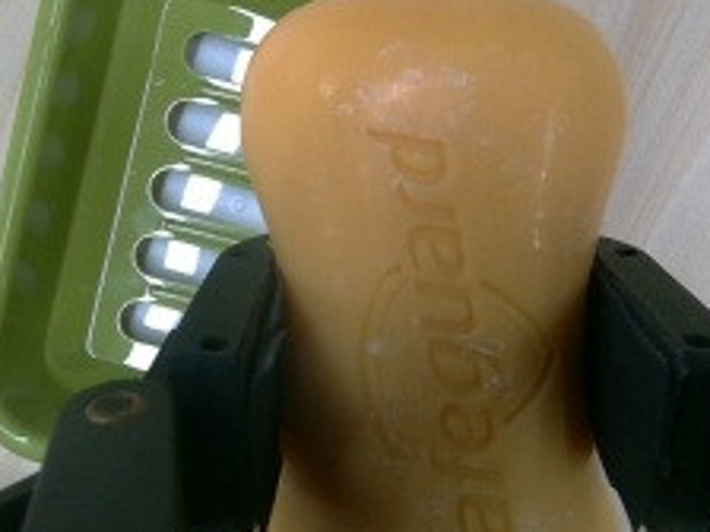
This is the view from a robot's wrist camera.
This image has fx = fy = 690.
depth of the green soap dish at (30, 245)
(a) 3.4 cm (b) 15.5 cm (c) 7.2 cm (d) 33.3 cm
b
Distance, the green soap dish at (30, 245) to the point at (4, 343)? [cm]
2.3 cm
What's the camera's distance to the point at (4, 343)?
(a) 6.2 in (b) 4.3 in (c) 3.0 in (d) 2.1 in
a
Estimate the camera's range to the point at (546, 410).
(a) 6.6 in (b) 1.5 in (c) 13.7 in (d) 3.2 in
d
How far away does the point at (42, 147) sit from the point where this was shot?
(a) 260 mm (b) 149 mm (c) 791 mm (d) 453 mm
b
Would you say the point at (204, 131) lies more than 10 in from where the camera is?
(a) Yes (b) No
b
